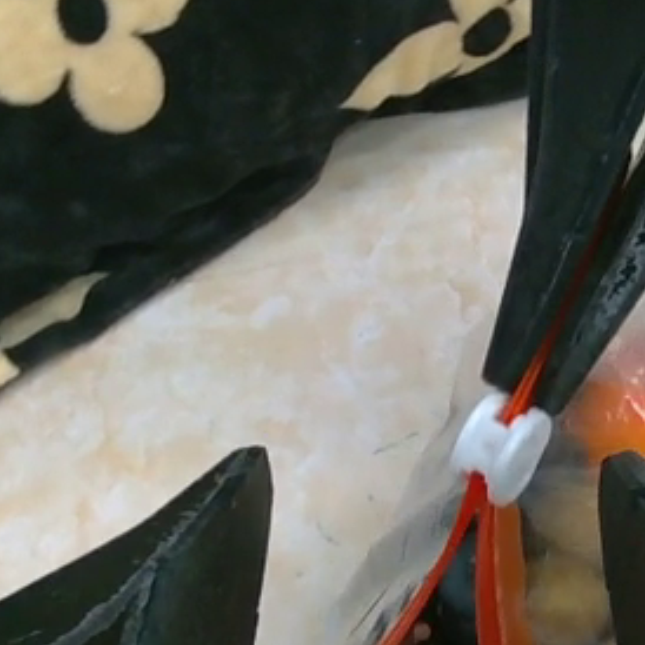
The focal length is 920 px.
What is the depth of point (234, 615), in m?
0.12
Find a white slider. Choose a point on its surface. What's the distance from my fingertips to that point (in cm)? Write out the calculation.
Where the fingertips would meet: at (436, 477), depth ≈ 14.9 cm
White slider: at (500, 446), depth ≈ 13.5 cm
Forward = object depth - fingertip depth = 13.5 - 14.9 = -1.4 cm
Right of the fingertips ≈ 0.9 cm
Down from the fingertips ≈ -0.6 cm
Straight-line distance = sqrt(forward^2 + right^2 + down^2) = sqrt((-1.4)^2 + 0.9^2 + (-0.6)^2) = 1.8 cm
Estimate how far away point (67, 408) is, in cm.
50.4
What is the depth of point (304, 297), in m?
0.51
